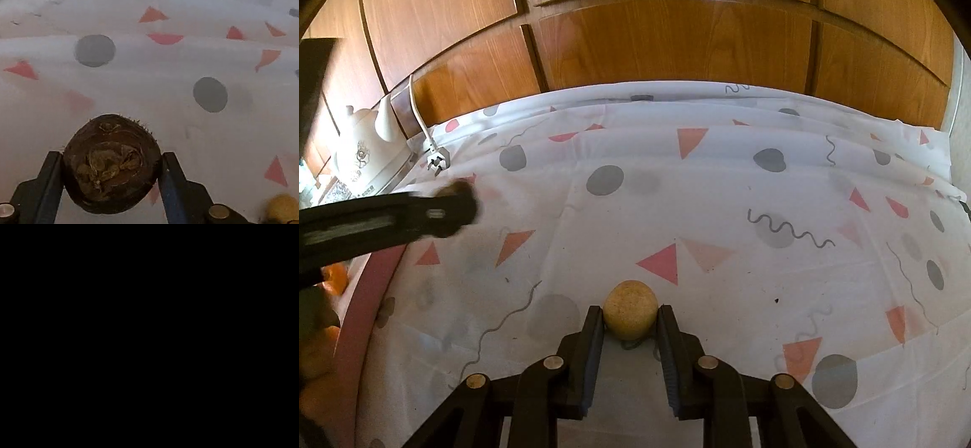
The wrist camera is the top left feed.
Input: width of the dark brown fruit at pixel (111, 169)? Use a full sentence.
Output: The width across the dark brown fruit at pixel (111, 169) works out to 4.0 cm.
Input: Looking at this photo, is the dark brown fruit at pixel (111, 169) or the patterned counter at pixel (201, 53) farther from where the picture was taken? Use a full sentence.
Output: Comparing how far the dark brown fruit at pixel (111, 169) and the patterned counter at pixel (201, 53) are from the camera, the farther is the patterned counter.
